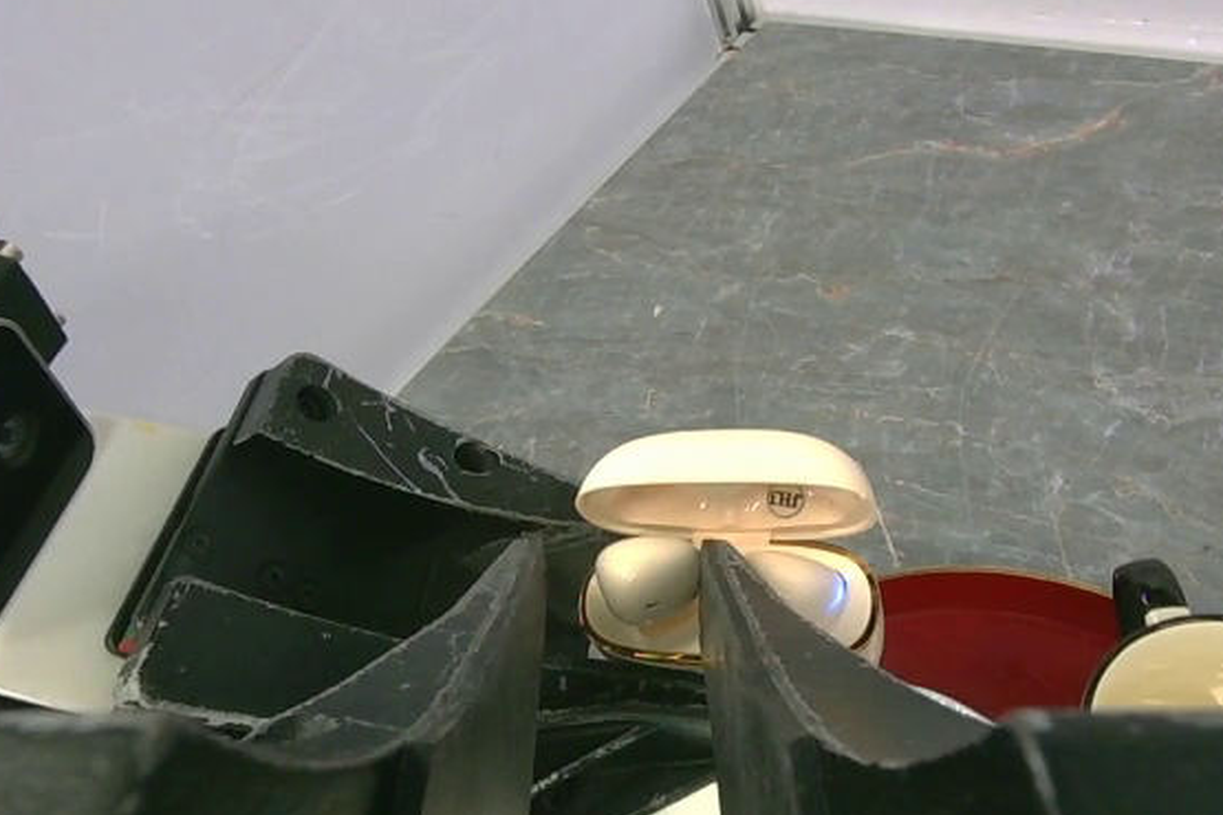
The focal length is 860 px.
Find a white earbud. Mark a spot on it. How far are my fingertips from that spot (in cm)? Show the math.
Where the fingertips would meet: pixel (623, 562), depth ≈ 14.9 cm
White earbud: pixel (646, 573), depth ≈ 14.9 cm
Forward = object depth - fingertip depth = 14.9 - 14.9 = 0.0 cm
Right of the fingertips ≈ 0.4 cm
Down from the fingertips ≈ 0.2 cm
Distance = sqrt(forward^2 + right^2 + down^2) = sqrt(0.0^2 + 0.4^2 + 0.2^2) = 0.4 cm
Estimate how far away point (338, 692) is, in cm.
8.5
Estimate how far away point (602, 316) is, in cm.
63.1
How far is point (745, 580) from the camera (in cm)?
12.3
